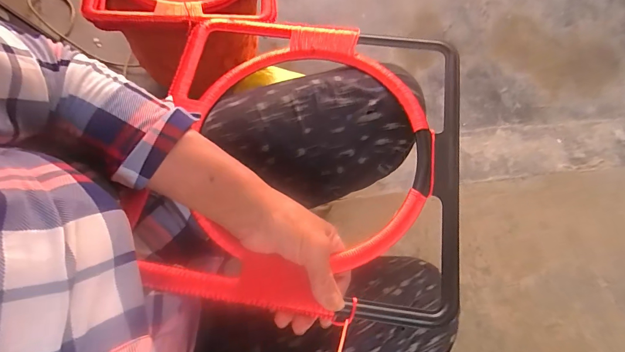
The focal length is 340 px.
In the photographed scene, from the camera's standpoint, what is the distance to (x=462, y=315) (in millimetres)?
740

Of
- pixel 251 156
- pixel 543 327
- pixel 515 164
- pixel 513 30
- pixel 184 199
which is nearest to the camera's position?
pixel 184 199

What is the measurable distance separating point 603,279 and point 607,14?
90.4cm

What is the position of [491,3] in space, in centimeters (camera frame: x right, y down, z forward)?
(57.7, -55.8, 110.9)

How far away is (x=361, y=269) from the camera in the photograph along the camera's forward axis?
1.381ft

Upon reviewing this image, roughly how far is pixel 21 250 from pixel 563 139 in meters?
1.136

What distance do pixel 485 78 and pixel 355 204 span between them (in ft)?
1.863

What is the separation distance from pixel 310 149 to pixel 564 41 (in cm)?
113.5

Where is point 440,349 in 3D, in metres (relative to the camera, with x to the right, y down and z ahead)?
(0.148, 0.201, 0.397)

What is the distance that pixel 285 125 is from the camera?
0.382 m

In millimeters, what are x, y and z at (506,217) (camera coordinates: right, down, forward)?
(463, 99, 820)

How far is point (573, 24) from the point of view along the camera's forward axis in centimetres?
111.9

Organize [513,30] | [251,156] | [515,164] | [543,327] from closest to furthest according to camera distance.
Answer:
1. [251,156]
2. [543,327]
3. [515,164]
4. [513,30]

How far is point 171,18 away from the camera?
62.0cm

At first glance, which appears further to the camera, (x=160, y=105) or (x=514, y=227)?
(x=514, y=227)

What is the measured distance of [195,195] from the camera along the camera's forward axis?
1.030 ft

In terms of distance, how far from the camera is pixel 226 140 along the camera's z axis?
0.379m

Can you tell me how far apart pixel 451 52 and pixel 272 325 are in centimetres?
37.3

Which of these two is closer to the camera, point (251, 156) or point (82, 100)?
point (82, 100)

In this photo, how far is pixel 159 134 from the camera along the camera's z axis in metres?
0.302

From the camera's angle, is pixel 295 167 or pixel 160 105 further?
pixel 295 167

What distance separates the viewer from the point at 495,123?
0.964 metres

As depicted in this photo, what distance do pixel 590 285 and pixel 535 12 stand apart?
85.6 centimetres
